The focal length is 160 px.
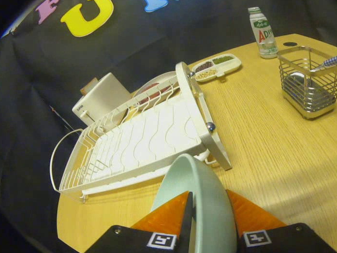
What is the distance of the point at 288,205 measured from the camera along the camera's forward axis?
122 mm

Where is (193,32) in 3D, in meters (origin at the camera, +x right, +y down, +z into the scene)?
(0.088, -0.523, 0.637)

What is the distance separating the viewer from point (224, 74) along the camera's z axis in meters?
0.407

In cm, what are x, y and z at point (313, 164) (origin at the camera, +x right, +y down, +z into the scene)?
(18.4, 5.8, 13.5)

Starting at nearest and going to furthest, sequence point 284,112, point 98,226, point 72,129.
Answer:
point 284,112 → point 98,226 → point 72,129

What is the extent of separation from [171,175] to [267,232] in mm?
152

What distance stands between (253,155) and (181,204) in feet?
0.503

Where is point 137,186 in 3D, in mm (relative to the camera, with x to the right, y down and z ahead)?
(-69, 135, 296)

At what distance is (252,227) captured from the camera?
6.6 cm

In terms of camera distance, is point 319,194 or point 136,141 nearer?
point 319,194

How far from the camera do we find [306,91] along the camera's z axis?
0.167 meters

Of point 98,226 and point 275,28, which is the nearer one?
point 98,226

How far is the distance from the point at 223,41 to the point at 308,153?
74.5cm

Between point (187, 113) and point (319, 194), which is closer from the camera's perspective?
point (319, 194)

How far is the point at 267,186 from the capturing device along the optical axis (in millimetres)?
158

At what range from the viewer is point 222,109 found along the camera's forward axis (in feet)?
1.062

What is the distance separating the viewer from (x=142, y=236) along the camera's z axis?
65mm

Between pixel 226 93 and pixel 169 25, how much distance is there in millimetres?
546

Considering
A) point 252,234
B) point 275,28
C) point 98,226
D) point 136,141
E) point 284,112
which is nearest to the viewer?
point 252,234

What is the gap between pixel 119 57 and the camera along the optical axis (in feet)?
2.363

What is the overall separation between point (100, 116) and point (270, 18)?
37.07 inches

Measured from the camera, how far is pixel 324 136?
0.483ft

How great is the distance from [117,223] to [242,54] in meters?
0.708
